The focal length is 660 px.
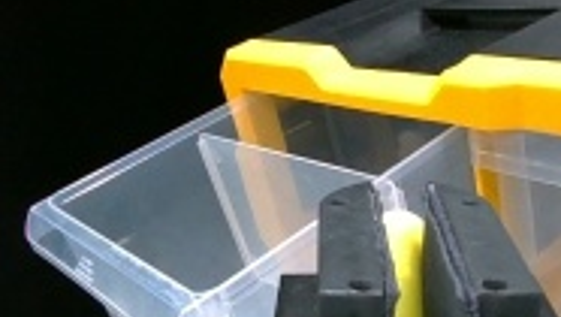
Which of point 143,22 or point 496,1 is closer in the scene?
point 496,1

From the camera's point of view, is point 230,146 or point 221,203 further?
point 221,203

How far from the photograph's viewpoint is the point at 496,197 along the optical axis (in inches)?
8.35

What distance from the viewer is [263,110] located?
29.8 centimetres

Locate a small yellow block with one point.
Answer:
(405, 282)

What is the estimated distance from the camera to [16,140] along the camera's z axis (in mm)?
1237

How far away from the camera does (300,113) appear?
0.990 ft

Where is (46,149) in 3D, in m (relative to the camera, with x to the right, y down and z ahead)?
(-0.431, -0.015, 1.269)

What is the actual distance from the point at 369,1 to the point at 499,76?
151 mm

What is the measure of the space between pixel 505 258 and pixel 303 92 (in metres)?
0.18

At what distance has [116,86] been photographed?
4.300 feet

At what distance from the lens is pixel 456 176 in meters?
0.21

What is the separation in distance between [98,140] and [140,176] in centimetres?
108.6

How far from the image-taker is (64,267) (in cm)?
21.9

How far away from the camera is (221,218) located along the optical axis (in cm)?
29.8

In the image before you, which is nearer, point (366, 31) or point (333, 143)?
point (366, 31)

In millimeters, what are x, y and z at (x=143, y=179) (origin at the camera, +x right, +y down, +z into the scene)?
(-55, 9, 275)

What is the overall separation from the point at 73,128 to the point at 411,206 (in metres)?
1.17
